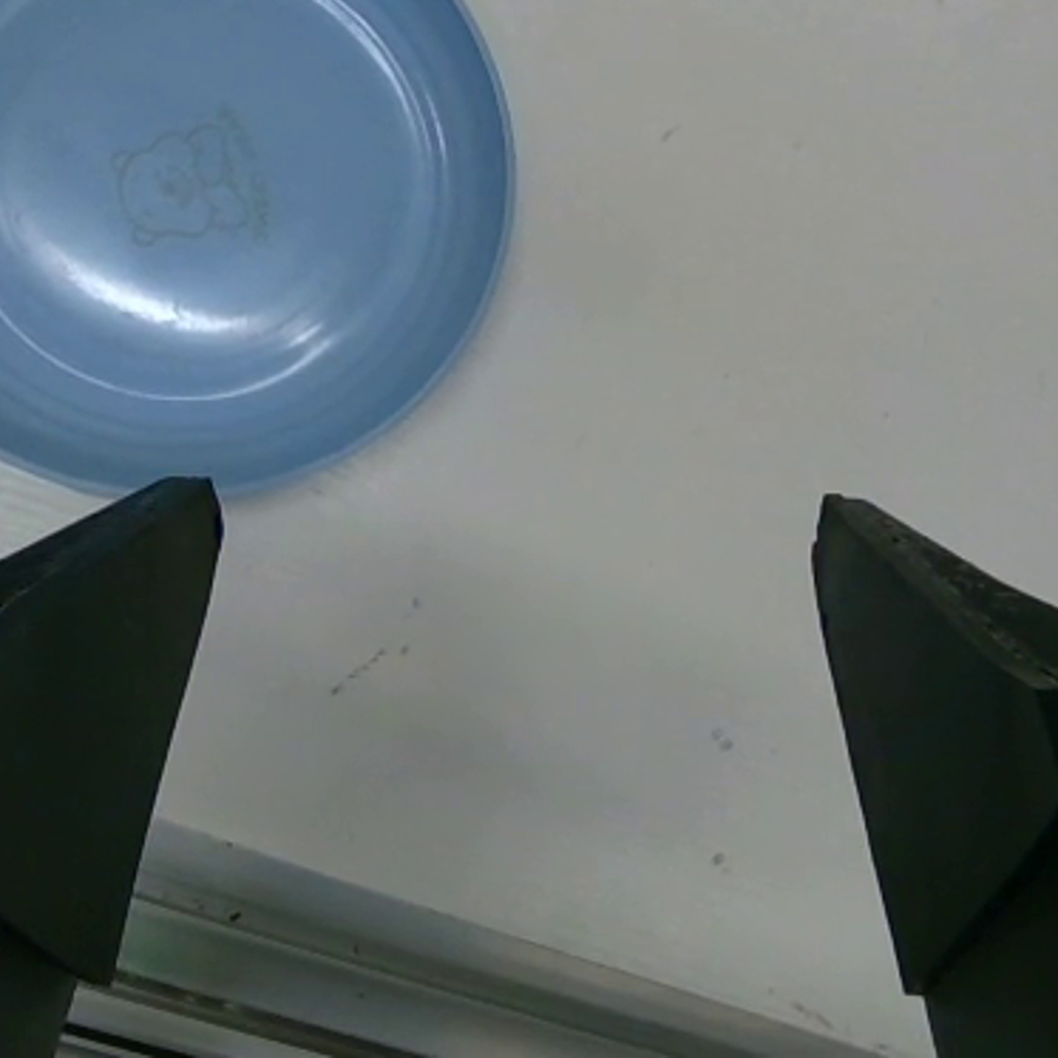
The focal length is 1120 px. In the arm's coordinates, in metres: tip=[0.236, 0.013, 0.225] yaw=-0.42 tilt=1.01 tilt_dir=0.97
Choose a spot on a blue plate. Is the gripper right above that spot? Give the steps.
Blue plate: at (160, 165)
Spot straight below the gripper: (347, 504)
Offset right in the image ≈ -0.061 m
Offset up in the image ≈ 0.102 m
Image right, in the arm's axes = (cos(yaw), sin(yaw)) = (cos(-0.42), sin(-0.42)) = (0.913, -0.408)
Image up, in the arm's axes = (-sin(yaw), cos(yaw)) = (0.408, 0.913)
Move = offset right × image right + offset up × image up = -0.061 × (0.913, -0.408) + 0.102 × (0.408, 0.913) = (-0.014, 0.118) m
New position = tip + move = (0.236, 0.013) + (-0.014, 0.118) = (0.222, 0.131) m
Distance to move = √((-0.014)² + 0.118²) = 0.119 m
Lined up (within 0.02 m)? 0.119 ≥ 0.02, so no
